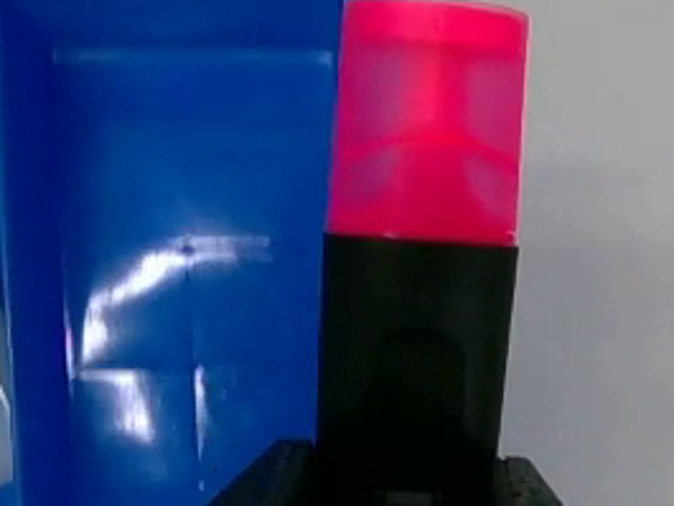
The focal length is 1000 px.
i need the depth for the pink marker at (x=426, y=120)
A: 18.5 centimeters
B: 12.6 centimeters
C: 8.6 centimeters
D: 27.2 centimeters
B

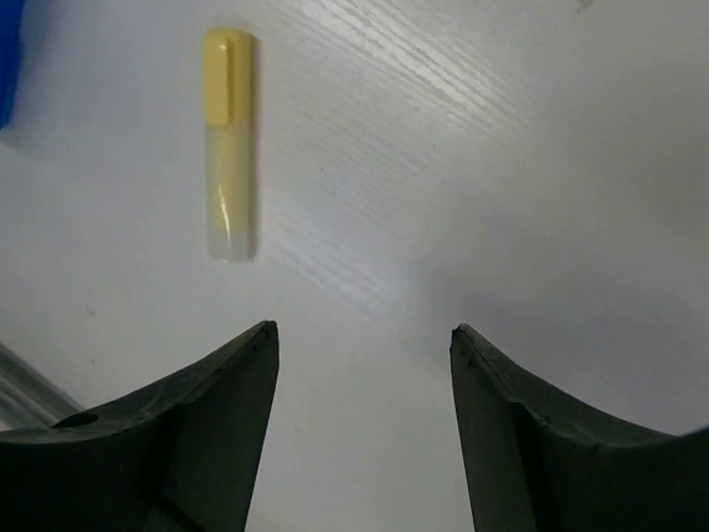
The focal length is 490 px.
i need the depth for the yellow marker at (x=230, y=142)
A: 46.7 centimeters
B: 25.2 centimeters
B

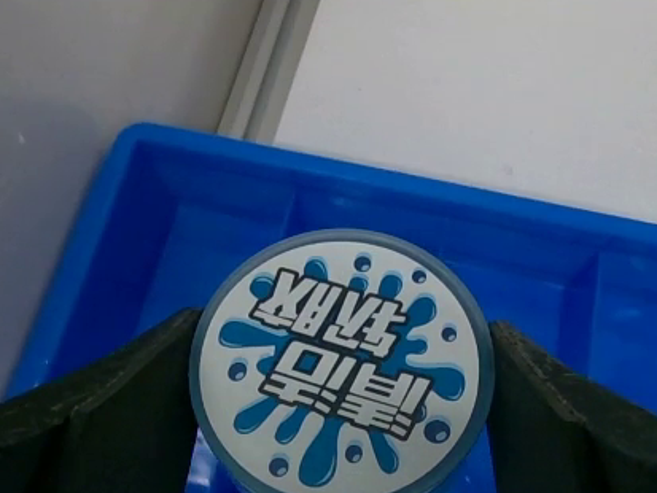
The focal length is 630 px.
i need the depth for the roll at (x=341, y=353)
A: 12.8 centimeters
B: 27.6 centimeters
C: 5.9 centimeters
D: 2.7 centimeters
A

